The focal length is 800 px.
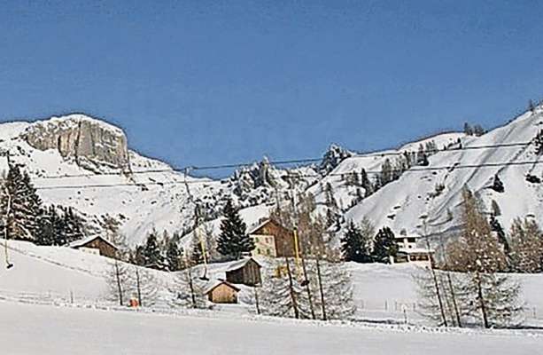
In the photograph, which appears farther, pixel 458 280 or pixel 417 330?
pixel 458 280

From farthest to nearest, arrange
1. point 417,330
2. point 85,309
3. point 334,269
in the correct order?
point 334,269 → point 85,309 → point 417,330

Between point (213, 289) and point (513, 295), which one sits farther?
point (213, 289)

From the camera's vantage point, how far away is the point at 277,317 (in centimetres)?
5381

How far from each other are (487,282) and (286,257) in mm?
15457

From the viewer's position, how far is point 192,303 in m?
65.9

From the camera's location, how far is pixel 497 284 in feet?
188

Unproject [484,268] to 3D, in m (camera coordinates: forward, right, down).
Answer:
(59.19, 15.75, 6.73)

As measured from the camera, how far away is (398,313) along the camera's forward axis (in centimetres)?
6216

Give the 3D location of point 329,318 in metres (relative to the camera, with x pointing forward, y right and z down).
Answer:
(57.91, 4.24, 10.17)

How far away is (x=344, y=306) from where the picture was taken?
61.5 m

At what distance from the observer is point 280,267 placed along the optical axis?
67.3 metres

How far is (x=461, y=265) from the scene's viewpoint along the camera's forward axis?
73.8 m

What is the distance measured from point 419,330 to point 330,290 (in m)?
17.3

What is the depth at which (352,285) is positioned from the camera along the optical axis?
77.3 metres

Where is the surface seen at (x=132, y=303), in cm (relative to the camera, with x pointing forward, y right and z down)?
(6238, -1086, 978)

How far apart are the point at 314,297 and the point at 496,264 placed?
1497cm

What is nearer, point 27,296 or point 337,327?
point 337,327

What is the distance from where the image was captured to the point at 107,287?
74438 mm

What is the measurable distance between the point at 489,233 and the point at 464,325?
661 inches

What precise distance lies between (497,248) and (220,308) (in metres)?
25.6

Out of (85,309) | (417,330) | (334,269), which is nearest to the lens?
(417,330)

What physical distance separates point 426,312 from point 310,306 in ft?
29.7
